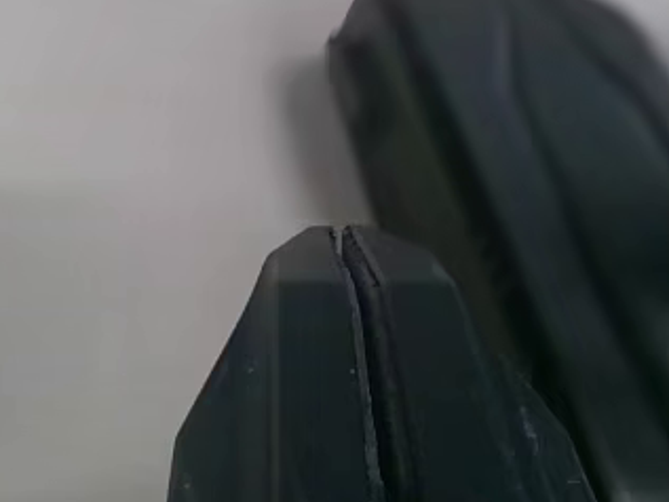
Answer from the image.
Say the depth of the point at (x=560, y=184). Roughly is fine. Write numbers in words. One hundred sixty millimetres
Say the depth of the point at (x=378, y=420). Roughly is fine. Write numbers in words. Sixty-three millimetres
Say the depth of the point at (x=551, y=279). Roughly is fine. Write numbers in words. One hundred forty-three millimetres
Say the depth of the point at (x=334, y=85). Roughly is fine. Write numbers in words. One hundred ninety millimetres
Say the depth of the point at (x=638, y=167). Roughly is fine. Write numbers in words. One hundred seventy-six millimetres
